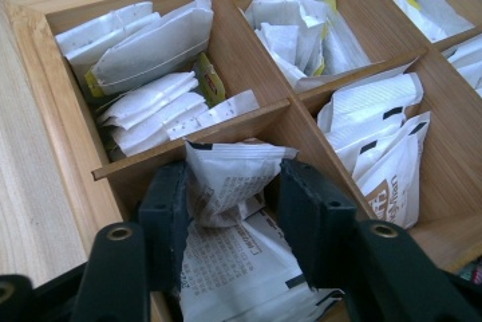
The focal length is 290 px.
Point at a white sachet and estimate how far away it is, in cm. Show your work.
Position in the image: (142, 101)
Endpoints: (105, 124), (192, 72)
Apparent span = √((192 − 105)² + (124 − 72)²) = 101 px
Physical span ≈ 4.4 cm
Distance from the camera = focal length × physical span / apparent span = 290 × 4.4 / 101 = 12.6 cm
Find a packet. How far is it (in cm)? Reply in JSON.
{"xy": [234, 169], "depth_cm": 8.9}
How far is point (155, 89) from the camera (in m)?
0.125
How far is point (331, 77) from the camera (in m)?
0.110
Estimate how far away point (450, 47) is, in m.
0.125
